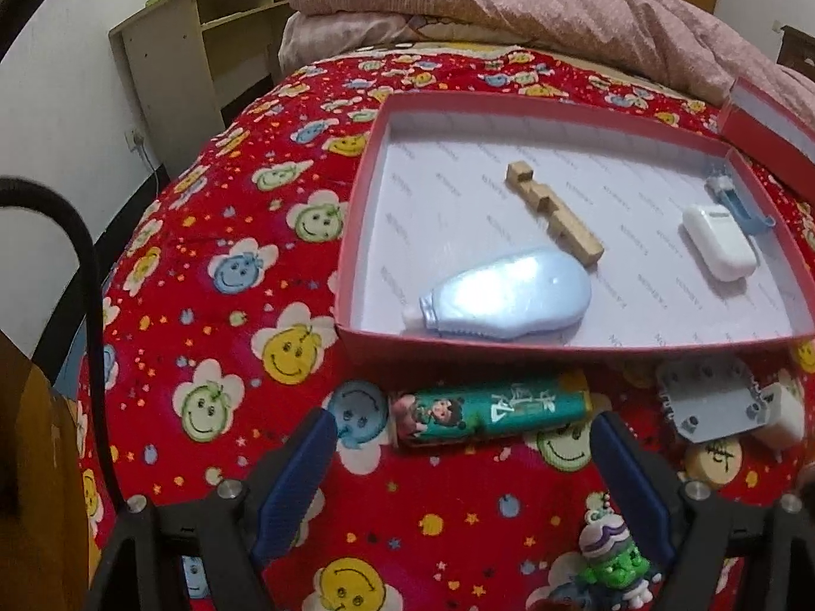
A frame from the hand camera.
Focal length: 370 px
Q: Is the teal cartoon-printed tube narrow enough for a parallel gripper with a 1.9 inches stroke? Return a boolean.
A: True
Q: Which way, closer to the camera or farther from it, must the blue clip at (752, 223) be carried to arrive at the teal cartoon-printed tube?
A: Closer.
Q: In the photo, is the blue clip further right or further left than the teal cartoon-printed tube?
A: Right.
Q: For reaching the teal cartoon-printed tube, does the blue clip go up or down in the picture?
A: Down.
